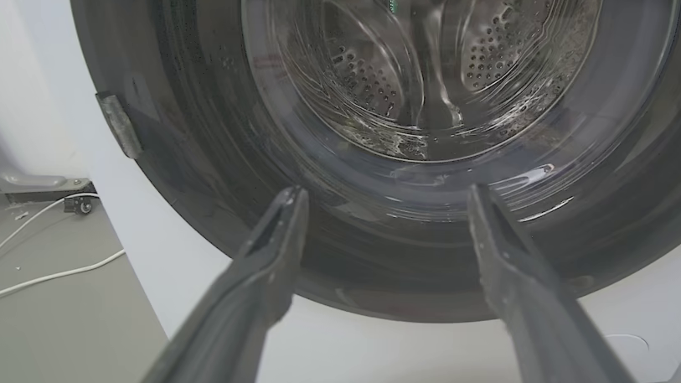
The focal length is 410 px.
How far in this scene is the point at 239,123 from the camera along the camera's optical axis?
319mm

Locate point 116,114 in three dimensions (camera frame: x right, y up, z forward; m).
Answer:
(-0.149, 0.052, 0.291)

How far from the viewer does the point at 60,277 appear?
35.38 inches

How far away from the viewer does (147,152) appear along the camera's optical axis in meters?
0.31

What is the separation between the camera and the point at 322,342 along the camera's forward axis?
18.40 inches

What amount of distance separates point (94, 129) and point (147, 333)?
0.51 m

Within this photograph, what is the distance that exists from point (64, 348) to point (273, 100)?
2.183 ft

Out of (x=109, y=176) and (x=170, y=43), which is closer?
(x=170, y=43)

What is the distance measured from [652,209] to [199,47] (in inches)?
14.35

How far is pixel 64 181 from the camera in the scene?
3.559 ft

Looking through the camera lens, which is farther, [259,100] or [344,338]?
[344,338]

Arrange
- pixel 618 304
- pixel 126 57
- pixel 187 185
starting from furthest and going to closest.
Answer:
pixel 618 304, pixel 187 185, pixel 126 57

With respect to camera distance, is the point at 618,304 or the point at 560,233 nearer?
the point at 560,233

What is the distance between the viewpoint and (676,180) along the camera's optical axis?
0.941 feet

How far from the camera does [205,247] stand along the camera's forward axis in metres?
0.40

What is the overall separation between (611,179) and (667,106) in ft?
0.23

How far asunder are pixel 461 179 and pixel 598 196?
0.388ft

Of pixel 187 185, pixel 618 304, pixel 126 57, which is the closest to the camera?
pixel 126 57

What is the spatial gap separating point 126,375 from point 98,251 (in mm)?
377

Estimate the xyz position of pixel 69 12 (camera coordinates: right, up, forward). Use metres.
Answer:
(-0.182, 0.121, 0.291)

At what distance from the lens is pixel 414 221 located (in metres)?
0.36

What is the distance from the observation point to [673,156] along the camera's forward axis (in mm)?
281

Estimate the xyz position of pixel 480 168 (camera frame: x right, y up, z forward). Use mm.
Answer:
(132, 22, 379)
